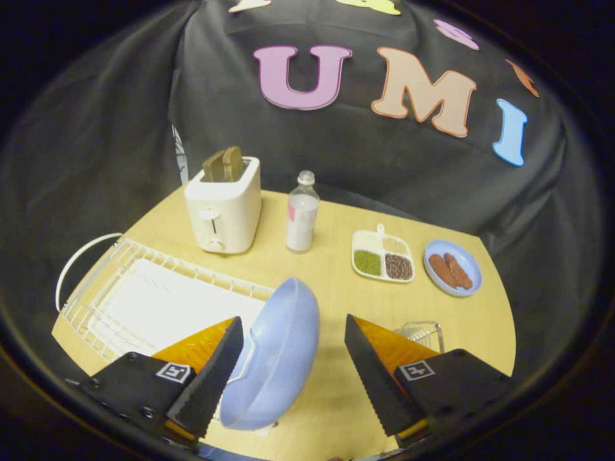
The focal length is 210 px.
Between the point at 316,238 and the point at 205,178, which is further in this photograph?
the point at 316,238

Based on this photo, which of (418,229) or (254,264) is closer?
(254,264)

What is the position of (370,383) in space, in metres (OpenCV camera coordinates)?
(0.033, 0.087, 0.074)

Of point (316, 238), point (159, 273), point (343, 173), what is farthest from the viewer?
point (343, 173)

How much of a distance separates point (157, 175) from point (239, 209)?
21.14 inches

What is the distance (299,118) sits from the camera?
1.984 feet

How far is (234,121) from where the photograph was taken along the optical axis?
2.074ft

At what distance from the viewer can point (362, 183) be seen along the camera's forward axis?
2.353 ft

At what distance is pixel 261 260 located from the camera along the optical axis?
43.2 cm

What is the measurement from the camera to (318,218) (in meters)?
0.579

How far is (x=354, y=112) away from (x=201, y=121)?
0.557m

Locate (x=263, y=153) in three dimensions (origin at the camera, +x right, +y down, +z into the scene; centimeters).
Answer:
(-16.0, -33.0, 72.0)

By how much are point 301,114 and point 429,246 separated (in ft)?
1.975

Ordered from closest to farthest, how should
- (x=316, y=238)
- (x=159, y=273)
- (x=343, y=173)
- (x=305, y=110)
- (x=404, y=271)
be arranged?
1. (x=159, y=273)
2. (x=404, y=271)
3. (x=316, y=238)
4. (x=305, y=110)
5. (x=343, y=173)

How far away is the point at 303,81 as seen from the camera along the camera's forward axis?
1.656ft

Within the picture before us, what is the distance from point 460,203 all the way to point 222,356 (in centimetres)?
83.5

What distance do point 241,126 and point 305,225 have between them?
537 mm

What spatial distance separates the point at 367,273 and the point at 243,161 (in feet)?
1.366

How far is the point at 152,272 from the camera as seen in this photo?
341 mm

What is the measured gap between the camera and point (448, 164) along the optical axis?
56.1 cm

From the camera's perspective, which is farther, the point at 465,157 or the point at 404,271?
the point at 465,157

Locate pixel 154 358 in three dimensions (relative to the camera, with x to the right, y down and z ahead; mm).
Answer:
(-70, 67, 58)

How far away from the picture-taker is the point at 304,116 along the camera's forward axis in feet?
1.955
